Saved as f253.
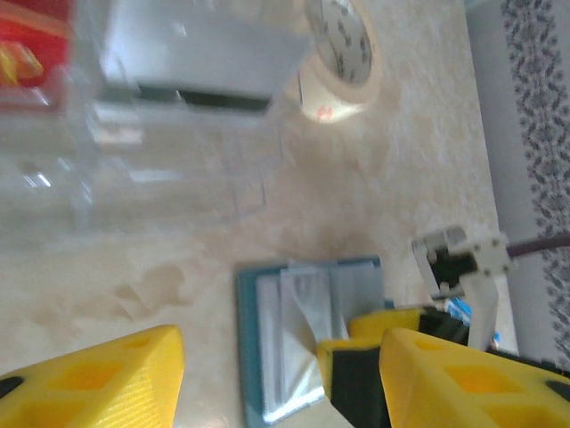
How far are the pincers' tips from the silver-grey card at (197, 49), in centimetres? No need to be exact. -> Around 11 cm
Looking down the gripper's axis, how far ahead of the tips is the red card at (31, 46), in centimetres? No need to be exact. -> Around 5 cm
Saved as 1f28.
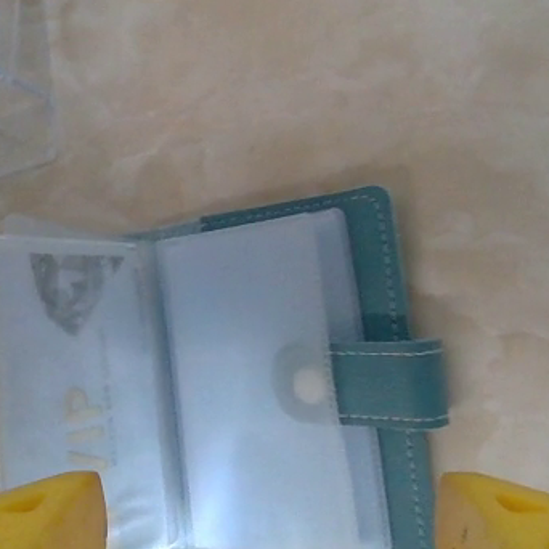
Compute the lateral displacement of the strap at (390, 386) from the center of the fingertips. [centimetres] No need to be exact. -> Right by 3 cm
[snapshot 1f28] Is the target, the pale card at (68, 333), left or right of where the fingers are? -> Left
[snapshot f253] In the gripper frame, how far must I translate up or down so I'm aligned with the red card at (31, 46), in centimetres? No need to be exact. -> Up by 7 cm
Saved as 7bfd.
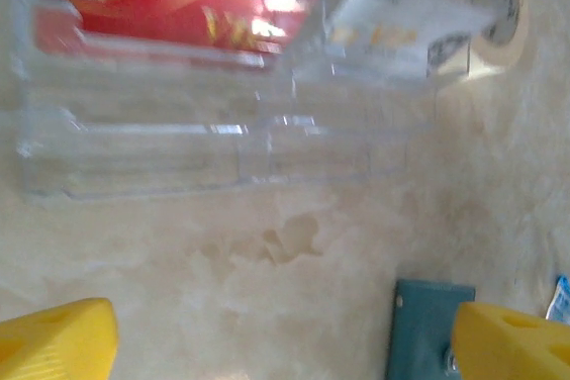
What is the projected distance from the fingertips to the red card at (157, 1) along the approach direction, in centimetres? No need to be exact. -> Around 6 cm
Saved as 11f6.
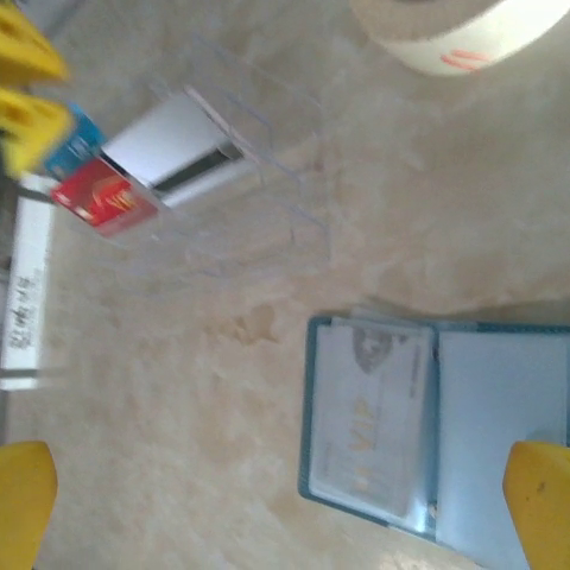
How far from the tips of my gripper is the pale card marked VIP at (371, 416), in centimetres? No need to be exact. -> Around 15 cm
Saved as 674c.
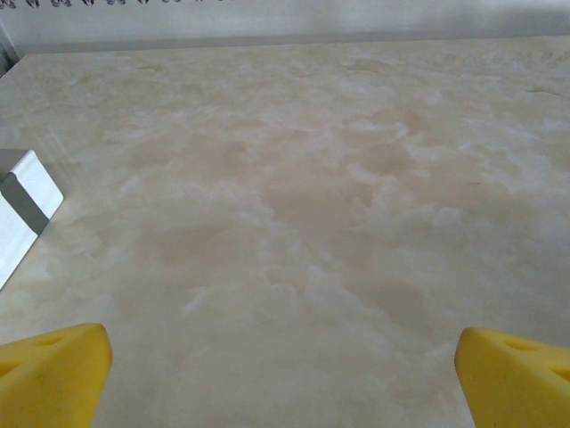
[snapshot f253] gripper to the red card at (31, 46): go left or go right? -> Left
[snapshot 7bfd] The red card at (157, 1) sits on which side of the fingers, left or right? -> Left
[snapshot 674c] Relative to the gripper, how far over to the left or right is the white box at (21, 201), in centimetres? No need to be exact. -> Left by 14 cm
